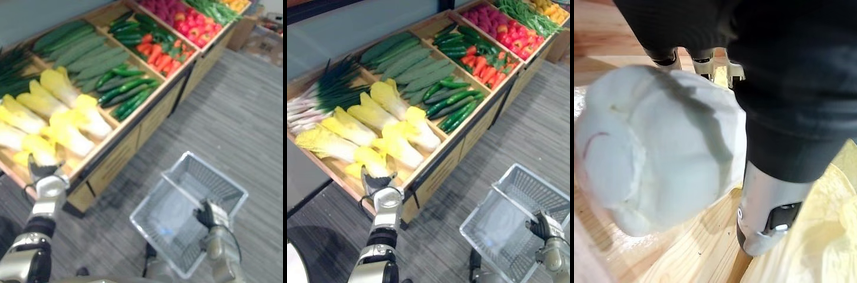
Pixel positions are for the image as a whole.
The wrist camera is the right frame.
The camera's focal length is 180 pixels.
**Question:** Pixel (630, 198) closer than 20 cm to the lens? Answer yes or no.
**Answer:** Yes.

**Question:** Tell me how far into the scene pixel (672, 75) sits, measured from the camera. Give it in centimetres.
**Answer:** ~10.7 cm.

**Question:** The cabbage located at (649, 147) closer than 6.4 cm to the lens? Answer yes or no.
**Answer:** No.

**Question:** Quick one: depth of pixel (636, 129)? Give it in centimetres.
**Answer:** ~9.1 cm.

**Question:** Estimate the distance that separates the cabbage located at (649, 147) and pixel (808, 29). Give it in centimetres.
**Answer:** ~7.8 cm.

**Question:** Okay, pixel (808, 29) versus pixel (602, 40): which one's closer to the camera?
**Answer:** Pixel (808, 29).

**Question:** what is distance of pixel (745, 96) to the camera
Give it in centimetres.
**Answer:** ~6.0 cm.

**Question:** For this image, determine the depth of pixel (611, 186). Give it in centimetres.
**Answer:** ~8.6 cm.

